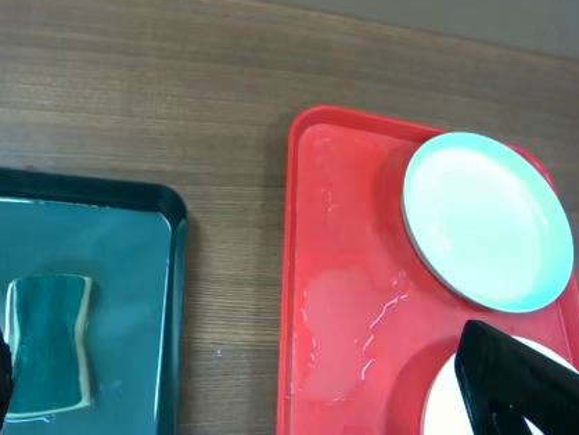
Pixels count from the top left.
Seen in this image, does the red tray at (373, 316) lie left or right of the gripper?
right
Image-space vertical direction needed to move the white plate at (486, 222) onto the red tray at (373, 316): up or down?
down
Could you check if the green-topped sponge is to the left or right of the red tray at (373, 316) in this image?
left
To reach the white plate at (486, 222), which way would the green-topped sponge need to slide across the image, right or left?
right
